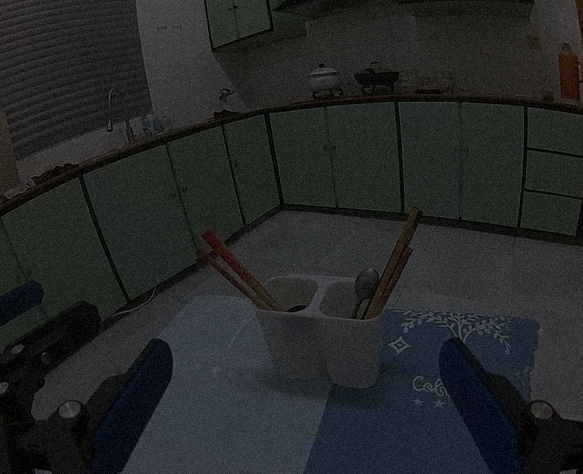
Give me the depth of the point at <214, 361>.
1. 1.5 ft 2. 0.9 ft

1. 1.5 ft

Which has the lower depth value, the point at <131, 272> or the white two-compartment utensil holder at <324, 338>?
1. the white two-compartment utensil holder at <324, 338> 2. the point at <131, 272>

1. the white two-compartment utensil holder at <324, 338>

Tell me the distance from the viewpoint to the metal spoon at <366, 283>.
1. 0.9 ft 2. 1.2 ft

2. 1.2 ft

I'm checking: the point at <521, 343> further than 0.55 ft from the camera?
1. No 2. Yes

2. Yes

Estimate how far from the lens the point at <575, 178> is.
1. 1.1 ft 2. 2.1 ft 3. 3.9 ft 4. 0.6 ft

3. 3.9 ft

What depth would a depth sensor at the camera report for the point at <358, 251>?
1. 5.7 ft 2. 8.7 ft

1. 5.7 ft

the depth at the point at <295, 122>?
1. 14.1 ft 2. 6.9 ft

2. 6.9 ft

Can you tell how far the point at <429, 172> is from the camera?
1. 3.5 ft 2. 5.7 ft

2. 5.7 ft

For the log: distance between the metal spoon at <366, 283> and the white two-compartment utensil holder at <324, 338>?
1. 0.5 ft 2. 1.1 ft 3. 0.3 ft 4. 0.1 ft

3. 0.3 ft

